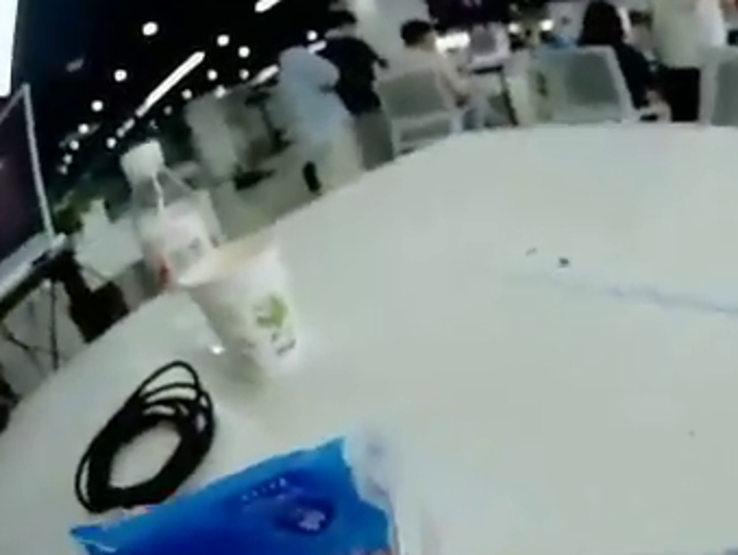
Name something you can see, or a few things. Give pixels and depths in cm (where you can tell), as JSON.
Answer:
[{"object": "cable", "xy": [149, 432]}, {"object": "cup", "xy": [249, 310], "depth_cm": 27.2}, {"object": "bottle", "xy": [166, 218], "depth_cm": 32.0}, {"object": "long pale strip", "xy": [721, 301], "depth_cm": 20.9}]

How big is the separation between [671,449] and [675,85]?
2.341 metres

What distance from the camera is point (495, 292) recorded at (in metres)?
0.300

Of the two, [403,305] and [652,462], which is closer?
[652,462]

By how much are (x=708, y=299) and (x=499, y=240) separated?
0.187 metres

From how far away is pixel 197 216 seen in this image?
33.7cm

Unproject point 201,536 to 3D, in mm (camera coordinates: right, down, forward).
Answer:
(-61, 88, 136)

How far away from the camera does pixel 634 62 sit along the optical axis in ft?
5.768

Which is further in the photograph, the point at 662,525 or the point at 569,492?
the point at 569,492

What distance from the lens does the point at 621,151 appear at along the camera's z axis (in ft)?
1.811

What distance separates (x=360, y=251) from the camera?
0.464 m

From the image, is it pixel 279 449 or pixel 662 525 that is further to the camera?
pixel 279 449

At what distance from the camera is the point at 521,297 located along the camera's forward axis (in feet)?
0.931

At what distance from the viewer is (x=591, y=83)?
71.90 inches

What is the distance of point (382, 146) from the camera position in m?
3.172

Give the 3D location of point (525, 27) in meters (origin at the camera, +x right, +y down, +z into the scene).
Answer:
(1.047, -1.836, 2.816)

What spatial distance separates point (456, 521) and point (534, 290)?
0.175 m

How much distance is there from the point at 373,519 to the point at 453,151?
0.778 metres
